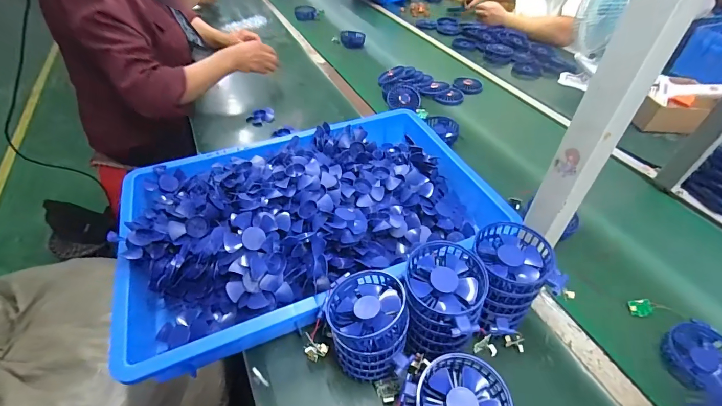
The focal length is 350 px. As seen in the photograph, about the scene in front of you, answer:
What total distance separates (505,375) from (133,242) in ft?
1.721

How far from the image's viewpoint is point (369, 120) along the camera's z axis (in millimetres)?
699

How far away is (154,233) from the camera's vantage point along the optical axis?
0.479m

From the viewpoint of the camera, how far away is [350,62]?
3.481 ft

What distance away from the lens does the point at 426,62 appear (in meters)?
1.075

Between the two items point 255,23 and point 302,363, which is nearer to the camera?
point 302,363

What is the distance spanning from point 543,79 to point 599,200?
0.466 m

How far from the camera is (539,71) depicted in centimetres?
103.5

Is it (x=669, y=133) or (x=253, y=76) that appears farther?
(x=253, y=76)

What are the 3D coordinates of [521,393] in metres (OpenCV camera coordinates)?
(0.202, 0.241, 0.438)

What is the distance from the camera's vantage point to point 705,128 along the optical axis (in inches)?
23.93

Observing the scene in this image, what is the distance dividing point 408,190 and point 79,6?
2.442 feet

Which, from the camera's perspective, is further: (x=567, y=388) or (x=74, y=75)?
(x=74, y=75)

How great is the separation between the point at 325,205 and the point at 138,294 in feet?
0.918

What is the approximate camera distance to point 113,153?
3.591ft

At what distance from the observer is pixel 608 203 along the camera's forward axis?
709 millimetres

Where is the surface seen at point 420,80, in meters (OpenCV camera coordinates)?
(0.162, -0.337, 0.952)

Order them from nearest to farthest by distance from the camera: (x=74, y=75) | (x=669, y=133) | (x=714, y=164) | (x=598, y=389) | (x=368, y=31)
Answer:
(x=598, y=389), (x=714, y=164), (x=669, y=133), (x=74, y=75), (x=368, y=31)

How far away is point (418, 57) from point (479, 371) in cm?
96.1

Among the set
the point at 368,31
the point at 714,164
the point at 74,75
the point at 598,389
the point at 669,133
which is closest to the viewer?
the point at 598,389

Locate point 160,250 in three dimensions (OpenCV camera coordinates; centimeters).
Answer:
(-27.7, 6.5, 47.9)

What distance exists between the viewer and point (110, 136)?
1.058 metres

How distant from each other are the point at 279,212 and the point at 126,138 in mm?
887
